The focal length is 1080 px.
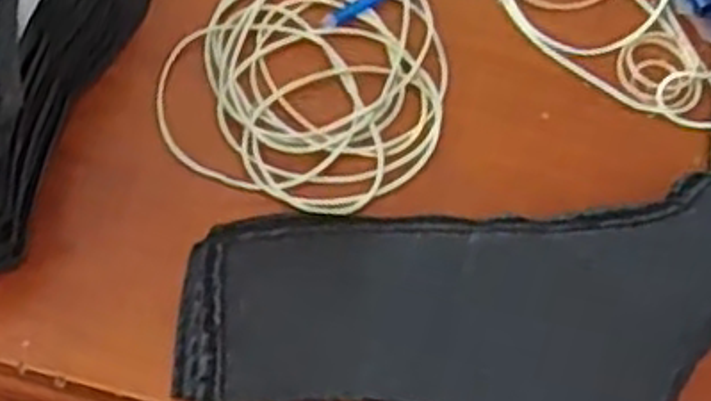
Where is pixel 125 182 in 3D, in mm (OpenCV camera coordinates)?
(-87, -7, 402)

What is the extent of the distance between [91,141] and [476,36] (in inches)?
6.39

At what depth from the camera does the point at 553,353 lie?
38.1 centimetres

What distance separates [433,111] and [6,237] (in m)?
0.170

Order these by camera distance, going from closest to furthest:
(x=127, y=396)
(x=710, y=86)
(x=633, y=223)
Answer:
(x=127, y=396), (x=633, y=223), (x=710, y=86)

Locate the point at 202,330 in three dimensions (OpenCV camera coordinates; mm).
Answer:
(-53, 45, 368)

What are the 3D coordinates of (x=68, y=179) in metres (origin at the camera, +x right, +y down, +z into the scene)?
(-0.108, -0.008, 0.401)

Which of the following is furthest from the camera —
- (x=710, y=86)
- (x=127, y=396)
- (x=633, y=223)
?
(x=710, y=86)

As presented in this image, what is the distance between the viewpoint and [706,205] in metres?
0.403

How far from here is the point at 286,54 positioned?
0.433 metres

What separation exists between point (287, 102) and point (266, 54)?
2.5 cm

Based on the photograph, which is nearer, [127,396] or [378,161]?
[127,396]

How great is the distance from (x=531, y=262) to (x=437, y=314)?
42 millimetres

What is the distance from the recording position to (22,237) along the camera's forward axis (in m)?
0.383

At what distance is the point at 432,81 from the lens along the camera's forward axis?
0.433 meters

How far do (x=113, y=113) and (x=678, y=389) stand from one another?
0.755ft

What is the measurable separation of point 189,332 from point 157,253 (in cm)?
3.6

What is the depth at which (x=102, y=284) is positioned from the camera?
38.3 cm

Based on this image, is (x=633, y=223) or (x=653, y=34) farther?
(x=653, y=34)

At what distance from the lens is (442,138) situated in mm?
424

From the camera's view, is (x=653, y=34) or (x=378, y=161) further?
(x=653, y=34)

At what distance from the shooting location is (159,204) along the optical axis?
1.311 feet

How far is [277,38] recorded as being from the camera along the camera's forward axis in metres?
0.436
